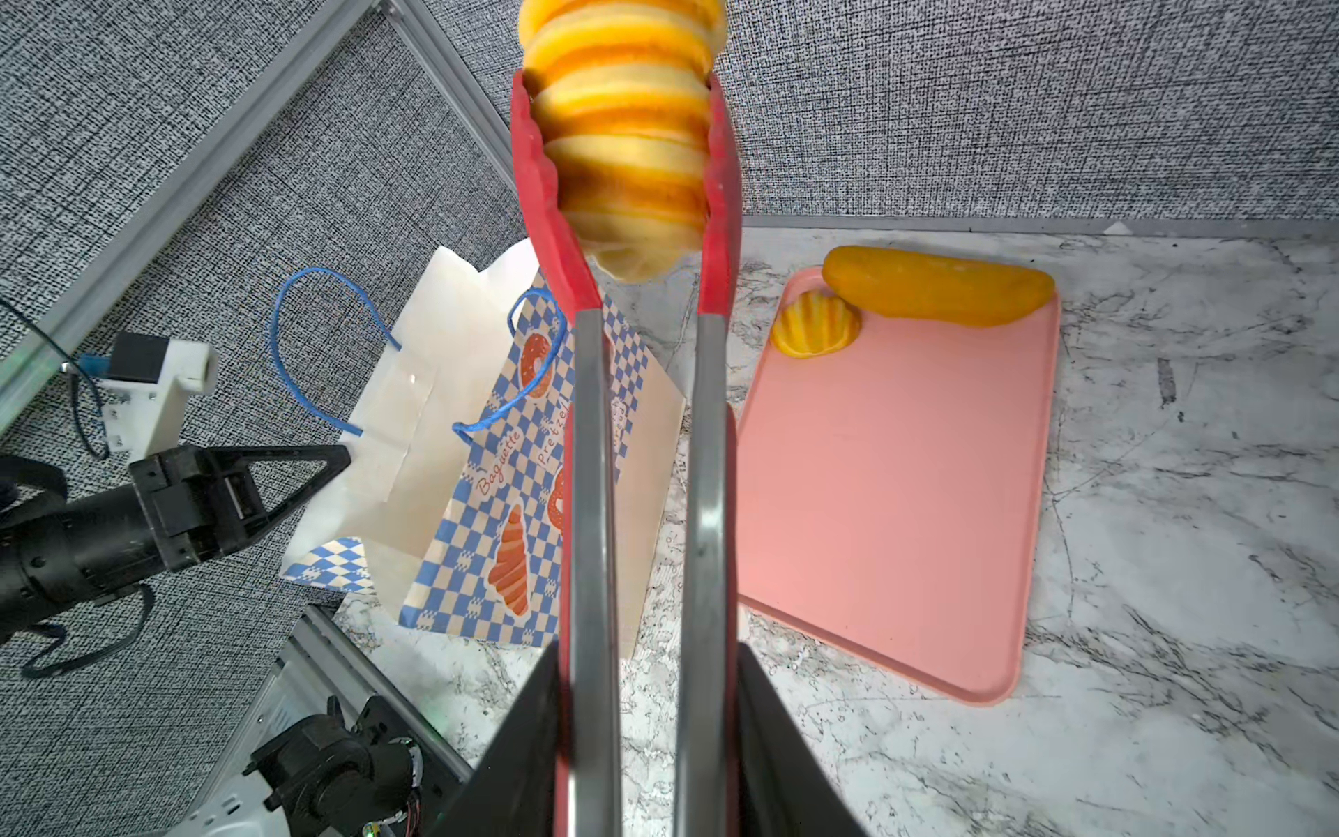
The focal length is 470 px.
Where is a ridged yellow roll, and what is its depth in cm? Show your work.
Pixel: (816, 326)
Edge pixels: (787, 307), (843, 348)
Apparent span = sqrt((843 - 787)^2 + (348 - 307)^2) = 69 px
Physical span ≈ 7.3 cm
Depth = focal length * physical span / apparent span = 470 * 7.3 / 69 = 49.7 cm
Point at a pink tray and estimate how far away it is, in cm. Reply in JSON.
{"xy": [890, 434], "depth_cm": 46.3}
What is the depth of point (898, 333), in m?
0.504
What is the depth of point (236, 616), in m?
0.630
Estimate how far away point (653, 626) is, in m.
0.480
